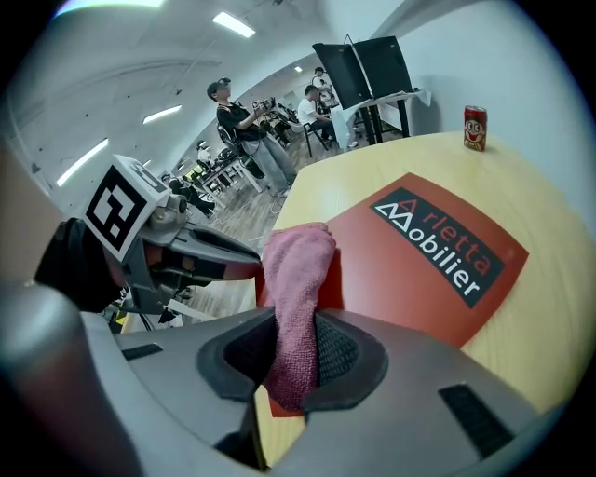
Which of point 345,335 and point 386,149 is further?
point 386,149

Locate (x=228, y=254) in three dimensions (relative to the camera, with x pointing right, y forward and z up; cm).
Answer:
(-7.2, 14.0, -2.0)

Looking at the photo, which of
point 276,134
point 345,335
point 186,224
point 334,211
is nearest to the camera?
point 345,335

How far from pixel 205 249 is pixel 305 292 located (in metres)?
0.103

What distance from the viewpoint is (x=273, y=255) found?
4.92 inches

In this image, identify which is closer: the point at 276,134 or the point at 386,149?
the point at 386,149

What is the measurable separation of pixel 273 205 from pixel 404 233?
1.957m

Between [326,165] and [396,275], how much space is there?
0.354 m

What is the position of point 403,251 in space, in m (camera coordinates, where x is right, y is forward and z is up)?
(0.091, 0.104, -0.013)

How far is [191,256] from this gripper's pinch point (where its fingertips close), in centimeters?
9.7

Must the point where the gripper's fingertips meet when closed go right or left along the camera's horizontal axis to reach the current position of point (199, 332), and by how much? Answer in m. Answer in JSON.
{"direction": "left", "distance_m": 0.043}

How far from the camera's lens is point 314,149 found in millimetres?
2818

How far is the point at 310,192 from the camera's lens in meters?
0.309

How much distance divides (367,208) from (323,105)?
11.417 feet

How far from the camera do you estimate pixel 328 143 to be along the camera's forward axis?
8.928ft

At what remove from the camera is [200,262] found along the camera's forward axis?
117 millimetres

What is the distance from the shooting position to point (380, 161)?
0.260 m

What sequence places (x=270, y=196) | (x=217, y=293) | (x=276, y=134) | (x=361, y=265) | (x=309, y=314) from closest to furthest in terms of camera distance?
(x=309, y=314)
(x=361, y=265)
(x=217, y=293)
(x=270, y=196)
(x=276, y=134)

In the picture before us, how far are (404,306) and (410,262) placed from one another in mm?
37

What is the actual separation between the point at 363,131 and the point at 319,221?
327.5cm

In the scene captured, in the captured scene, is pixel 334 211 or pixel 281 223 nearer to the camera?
pixel 334 211

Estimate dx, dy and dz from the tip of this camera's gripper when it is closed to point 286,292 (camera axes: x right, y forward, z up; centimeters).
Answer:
(-0.1, -0.9, 1.2)

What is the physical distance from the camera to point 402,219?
0.398 ft

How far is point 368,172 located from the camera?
25.5 centimetres

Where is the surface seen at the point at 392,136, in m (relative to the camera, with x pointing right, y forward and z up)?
(1.553, 1.748, 1.615)

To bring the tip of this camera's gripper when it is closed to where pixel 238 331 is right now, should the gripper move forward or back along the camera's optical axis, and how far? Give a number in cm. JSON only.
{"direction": "back", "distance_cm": 4.3}

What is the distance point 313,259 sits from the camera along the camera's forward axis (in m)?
0.111
